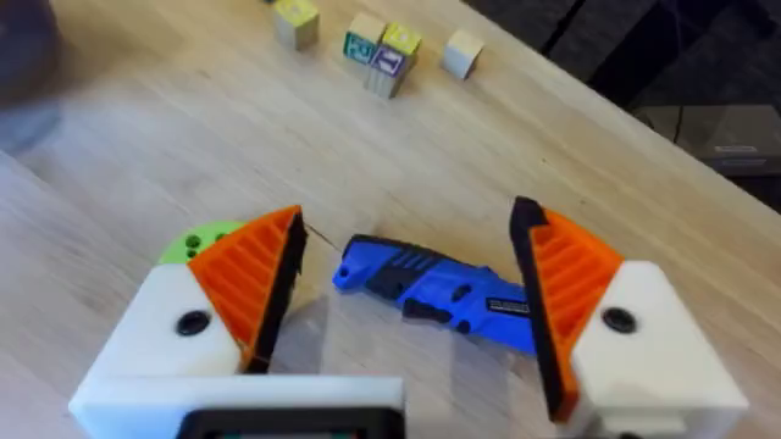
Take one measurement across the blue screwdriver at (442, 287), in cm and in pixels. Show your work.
Real size ≈ 4.6 cm
Edge pixels: (432, 321), (451, 258)
Size in the image = √((451 − 432)² + (321 − 258)²) = 66 px
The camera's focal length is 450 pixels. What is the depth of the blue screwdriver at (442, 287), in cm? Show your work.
Distance = focal length × real size ÷ size in the image = 450 × 4.6 ÷ 66 = 31.4 cm
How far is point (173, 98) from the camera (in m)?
0.37
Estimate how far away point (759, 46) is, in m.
2.08
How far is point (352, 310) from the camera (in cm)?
32.9
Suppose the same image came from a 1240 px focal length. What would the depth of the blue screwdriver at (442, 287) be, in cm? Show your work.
Distance = focal length × real size ÷ size in the image = 1240 × 4.6 ÷ 66 = 86.4 cm
